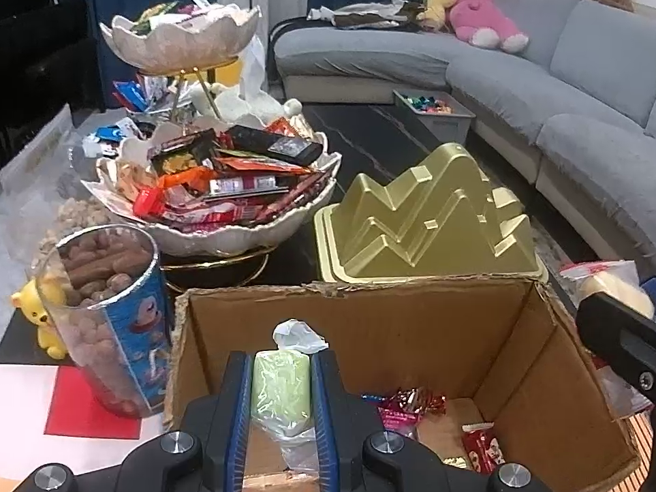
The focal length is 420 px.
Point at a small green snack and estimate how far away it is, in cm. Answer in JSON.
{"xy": [279, 379], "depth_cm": 11.6}
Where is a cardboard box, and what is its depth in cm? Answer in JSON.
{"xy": [491, 342], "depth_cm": 28.0}
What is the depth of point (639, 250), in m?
0.72
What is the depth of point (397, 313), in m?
0.26
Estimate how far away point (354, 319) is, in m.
0.26
